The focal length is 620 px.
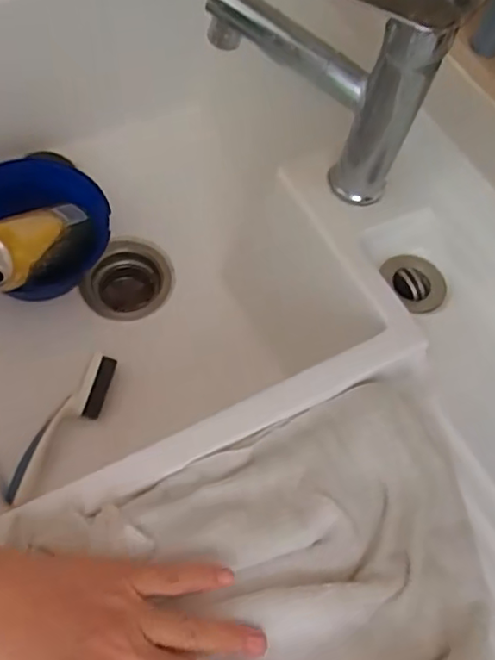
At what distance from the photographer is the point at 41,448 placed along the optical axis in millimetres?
618

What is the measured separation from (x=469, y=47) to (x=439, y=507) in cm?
42.0

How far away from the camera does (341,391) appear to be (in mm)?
469

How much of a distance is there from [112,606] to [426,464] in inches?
9.04

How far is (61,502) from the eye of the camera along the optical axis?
1.332 ft

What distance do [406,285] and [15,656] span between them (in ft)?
1.355

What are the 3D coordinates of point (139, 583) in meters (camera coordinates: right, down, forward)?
(-0.062, 0.145, 0.359)

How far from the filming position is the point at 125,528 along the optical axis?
38.4 cm

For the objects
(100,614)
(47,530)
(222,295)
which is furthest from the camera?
(222,295)

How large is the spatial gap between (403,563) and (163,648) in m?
0.161

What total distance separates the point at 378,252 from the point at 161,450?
0.274m

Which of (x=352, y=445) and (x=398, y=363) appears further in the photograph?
(x=398, y=363)

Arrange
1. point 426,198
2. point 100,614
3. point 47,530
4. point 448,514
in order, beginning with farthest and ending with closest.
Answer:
1. point 426,198
2. point 448,514
3. point 47,530
4. point 100,614

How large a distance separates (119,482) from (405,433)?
20.5cm

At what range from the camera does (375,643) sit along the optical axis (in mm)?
388

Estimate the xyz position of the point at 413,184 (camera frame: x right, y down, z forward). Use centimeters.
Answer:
(15.0, -13.2, 55.8)

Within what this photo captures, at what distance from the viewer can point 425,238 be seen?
563mm

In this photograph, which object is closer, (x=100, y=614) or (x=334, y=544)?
(x=100, y=614)

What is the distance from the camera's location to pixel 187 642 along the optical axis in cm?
35.4

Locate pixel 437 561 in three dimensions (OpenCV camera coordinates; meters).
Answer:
(0.123, 0.150, 0.415)

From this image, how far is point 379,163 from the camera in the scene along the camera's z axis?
51.9 cm

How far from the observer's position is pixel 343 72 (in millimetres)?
473
